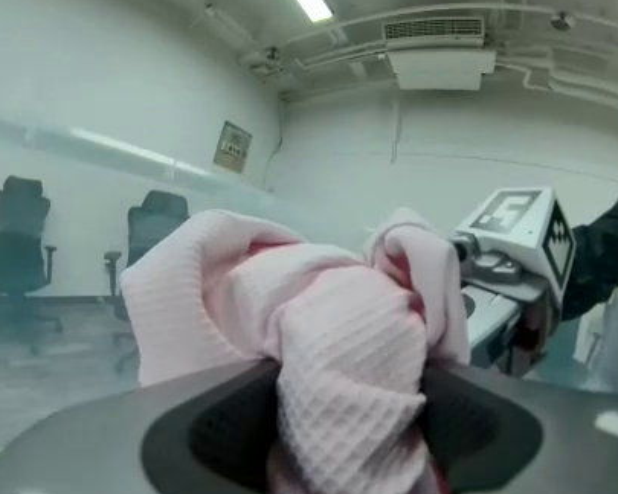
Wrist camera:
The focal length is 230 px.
Could you estimate how far the pink cloth at <347, 359> is from the camera?
about 0.3 feet
Which is the more distant of the point at <295, 48> and the point at <502, 58>?
the point at <295, 48>
Measure the pink cloth at <347, 359> to the point at <211, 107>, straight line.
about 9.9 feet
